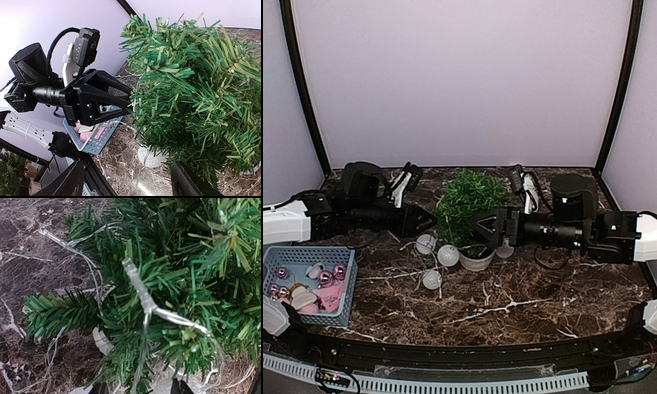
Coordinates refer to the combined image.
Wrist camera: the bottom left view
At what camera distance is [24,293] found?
0.959 ft

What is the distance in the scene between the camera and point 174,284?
0.319 ft

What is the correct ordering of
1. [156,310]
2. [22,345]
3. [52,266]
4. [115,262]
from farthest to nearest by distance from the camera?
[52,266] → [22,345] → [115,262] → [156,310]

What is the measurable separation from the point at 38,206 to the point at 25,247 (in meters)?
0.11

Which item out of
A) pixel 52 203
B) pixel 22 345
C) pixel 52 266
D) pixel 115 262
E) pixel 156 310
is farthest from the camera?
pixel 52 203

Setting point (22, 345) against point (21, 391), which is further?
point (22, 345)

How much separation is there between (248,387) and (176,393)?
1.197 ft

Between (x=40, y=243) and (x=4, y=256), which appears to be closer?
(x=4, y=256)

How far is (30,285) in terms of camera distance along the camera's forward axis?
30.1 cm

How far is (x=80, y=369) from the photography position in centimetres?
27.2

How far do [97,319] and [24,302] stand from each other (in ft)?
0.50

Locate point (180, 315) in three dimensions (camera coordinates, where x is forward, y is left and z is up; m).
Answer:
(0.093, -0.022, -0.009)

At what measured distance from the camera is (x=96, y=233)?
15.9cm

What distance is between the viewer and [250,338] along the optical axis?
101 mm

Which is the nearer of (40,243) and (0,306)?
(0,306)

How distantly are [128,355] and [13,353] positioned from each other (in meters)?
0.20

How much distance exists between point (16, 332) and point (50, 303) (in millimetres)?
142

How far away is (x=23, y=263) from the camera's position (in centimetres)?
31.3

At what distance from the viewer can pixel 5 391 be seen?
0.22 metres

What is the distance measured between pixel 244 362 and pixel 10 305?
433 millimetres

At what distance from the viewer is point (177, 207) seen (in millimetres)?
105

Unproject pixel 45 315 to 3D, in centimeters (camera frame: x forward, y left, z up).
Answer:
(16.1, 6.9, -1.7)

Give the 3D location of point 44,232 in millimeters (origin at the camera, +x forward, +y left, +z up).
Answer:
(339, 154, 111)
